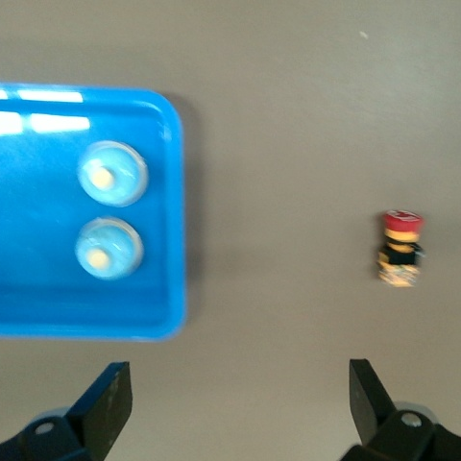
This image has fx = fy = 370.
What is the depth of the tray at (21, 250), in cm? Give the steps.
Physical span ≈ 26.6 cm
Opposite edges: (70, 85), (70, 337)
Span in the image = 337 - 85 = 252 px
Depth = focal length · physical span / span in the image = 370 · 26.6 / 252 = 39.1 cm
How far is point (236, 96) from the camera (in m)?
0.377
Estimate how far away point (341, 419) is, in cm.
48.9
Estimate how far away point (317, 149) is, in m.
0.393
